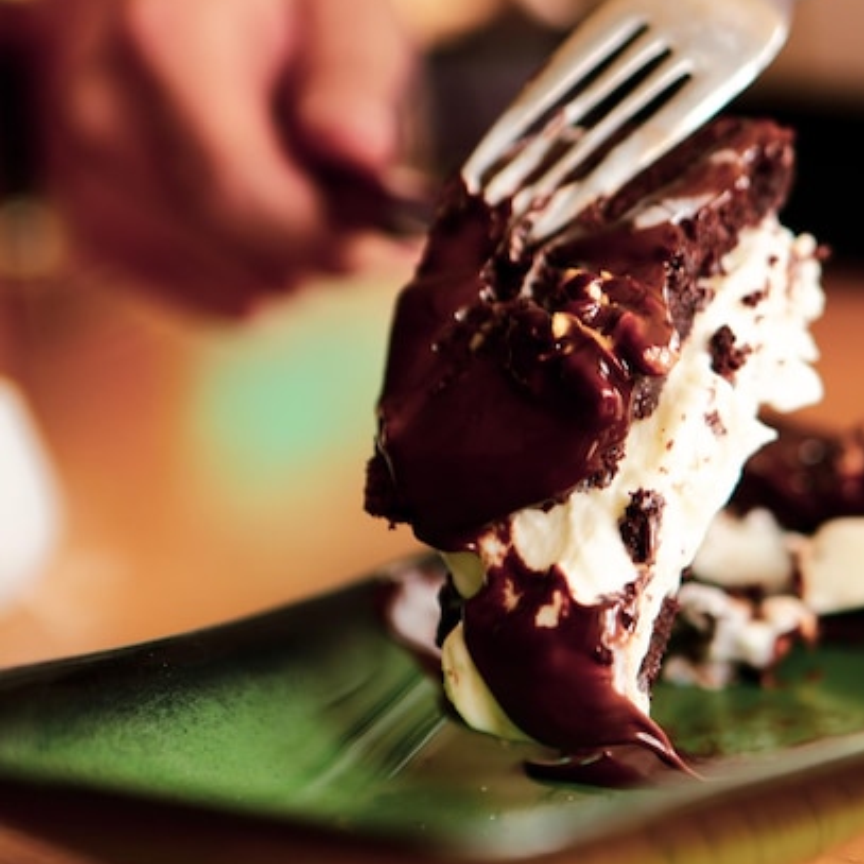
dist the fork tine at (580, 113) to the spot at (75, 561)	13.8cm
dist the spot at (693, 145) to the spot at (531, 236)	2.9cm
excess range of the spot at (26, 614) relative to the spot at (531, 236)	8.0cm
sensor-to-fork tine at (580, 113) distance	33.6cm
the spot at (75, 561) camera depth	41.7cm
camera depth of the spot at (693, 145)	32.8cm
